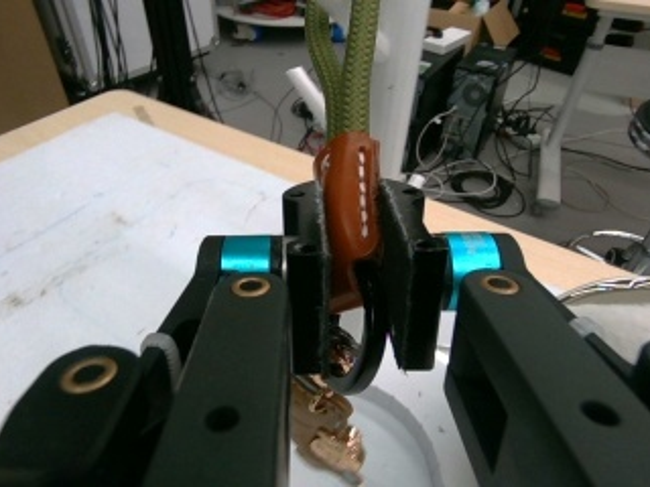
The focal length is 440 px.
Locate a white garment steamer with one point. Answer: Not in the image
Can you tell how far the point at (x=1, y=327) is from the camera? Give it in inches. Answer: 11.1 in
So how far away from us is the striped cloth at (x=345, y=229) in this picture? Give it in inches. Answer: No striped cloth in this image
Find a keychain and give the pixel. Answer: (x=346, y=216)
